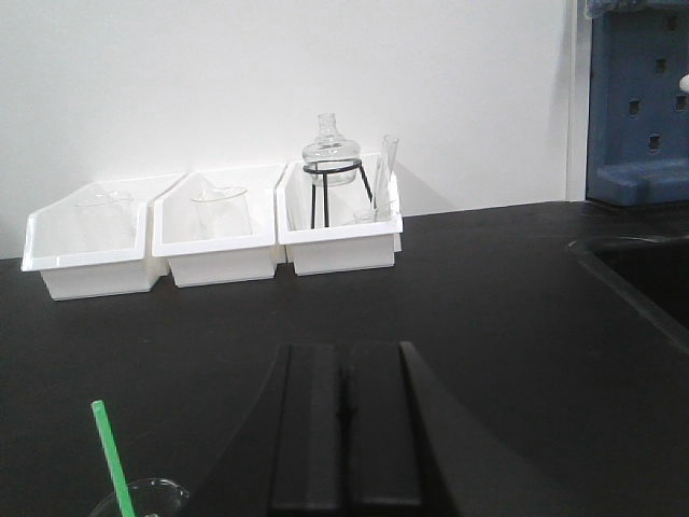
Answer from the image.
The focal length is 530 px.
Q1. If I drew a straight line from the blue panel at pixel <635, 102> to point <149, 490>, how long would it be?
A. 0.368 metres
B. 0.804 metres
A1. B

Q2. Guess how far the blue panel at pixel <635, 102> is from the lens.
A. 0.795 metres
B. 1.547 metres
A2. A

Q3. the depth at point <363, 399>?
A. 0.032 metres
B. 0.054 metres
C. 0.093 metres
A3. C

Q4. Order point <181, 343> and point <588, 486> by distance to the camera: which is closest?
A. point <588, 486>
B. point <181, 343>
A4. A

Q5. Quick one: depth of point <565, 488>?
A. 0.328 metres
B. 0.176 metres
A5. A

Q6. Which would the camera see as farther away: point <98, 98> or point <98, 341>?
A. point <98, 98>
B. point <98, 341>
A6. A

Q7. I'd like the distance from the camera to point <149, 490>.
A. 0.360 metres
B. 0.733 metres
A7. A

